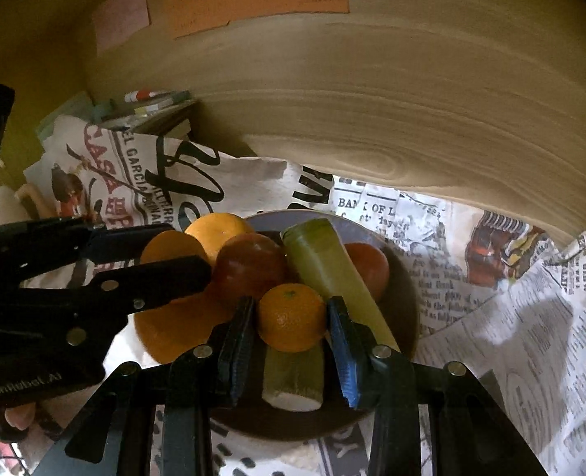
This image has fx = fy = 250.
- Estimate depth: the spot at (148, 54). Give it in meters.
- 0.227 meters
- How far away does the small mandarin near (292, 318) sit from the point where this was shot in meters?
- 0.105 meters
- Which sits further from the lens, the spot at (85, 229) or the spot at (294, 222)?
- the spot at (294, 222)
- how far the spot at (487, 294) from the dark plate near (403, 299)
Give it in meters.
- 0.101 meters
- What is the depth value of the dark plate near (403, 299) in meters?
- 0.173 meters
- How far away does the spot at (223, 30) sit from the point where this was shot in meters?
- 0.187 meters
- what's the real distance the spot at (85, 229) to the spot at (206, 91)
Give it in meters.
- 0.221 meters
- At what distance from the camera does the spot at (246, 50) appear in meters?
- 0.200 meters
